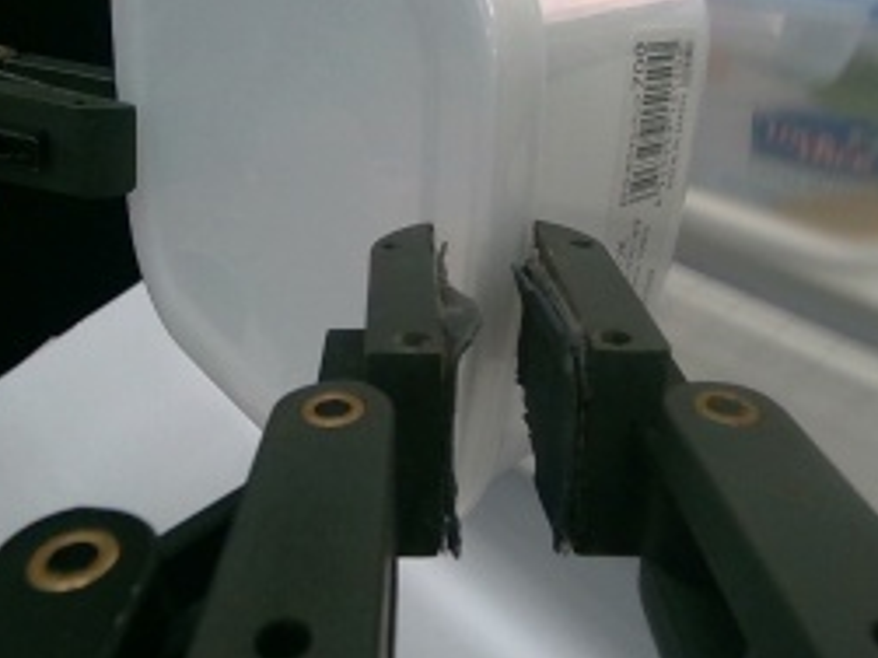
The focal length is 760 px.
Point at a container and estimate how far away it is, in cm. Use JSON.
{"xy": [407, 36], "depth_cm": 11.4}
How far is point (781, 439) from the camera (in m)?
0.07
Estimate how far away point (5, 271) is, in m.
1.22
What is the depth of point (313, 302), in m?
0.17
